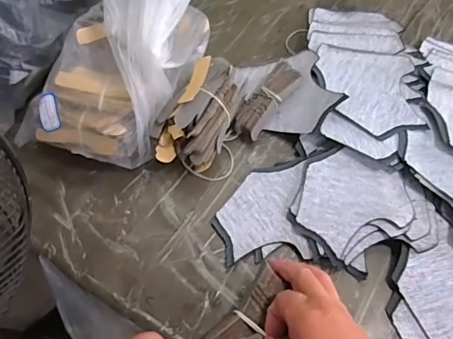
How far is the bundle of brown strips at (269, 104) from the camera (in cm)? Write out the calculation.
Opposite edges: (293, 67), (238, 134)
Real size ≈ 9.7 cm
Size in the image = √((293 − 238)² + (134 − 67)²) = 87 px
Focal length ≈ 440 px
Depth = focal length × real size ÷ size in the image = 440 × 9.7 ÷ 87 = 49.1 cm
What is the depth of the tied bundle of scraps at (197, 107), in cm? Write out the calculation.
Opposite edges: (224, 59), (182, 160)
Real size ≈ 11.8 cm
Size in the image = √((224 − 182)² + (160 − 59)²) = 109 px
Depth = focal length × real size ÷ size in the image = 440 × 11.8 ÷ 109 = 47.6 cm
